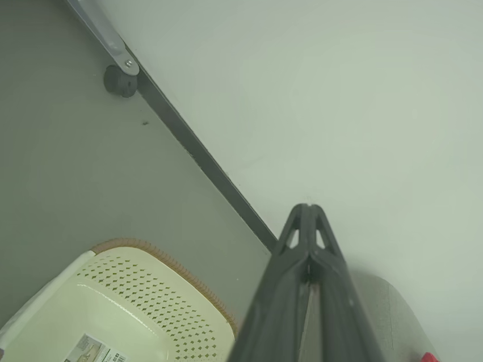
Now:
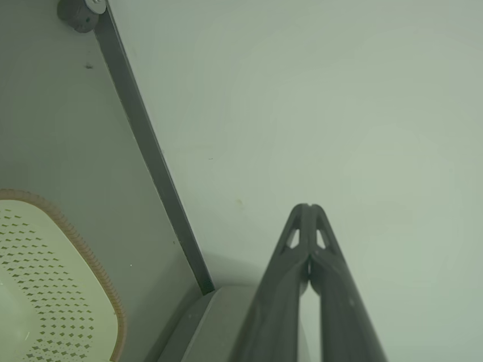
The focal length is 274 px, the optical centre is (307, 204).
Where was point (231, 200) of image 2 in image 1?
[298, 196]
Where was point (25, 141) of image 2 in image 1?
[118, 200]
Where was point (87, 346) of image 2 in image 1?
[214, 355]
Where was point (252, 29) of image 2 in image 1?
[261, 28]
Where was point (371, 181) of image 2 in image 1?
[433, 129]
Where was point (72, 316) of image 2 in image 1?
[196, 332]
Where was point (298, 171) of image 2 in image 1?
[352, 147]
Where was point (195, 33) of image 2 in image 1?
[215, 55]
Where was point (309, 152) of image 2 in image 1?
[356, 123]
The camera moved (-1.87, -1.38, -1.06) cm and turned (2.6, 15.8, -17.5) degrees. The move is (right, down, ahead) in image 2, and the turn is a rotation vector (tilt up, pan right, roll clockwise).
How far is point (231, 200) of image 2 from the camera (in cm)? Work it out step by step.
Same point in image 1: (298, 196)
Lens distortion: small
Corrected for the turn = (298, 196) rotated by (-2.6, -15.8, 17.5) degrees = (222, 194)
Shift in x = 222 - 231 = -9 px, too small to triangulate
Estimated depth ≈ 69.7 cm
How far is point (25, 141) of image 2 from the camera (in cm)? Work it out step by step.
Same point in image 1: (118, 200)
Lens distortion: too large to triangulate
Estimated depth ≈ 40.5 cm
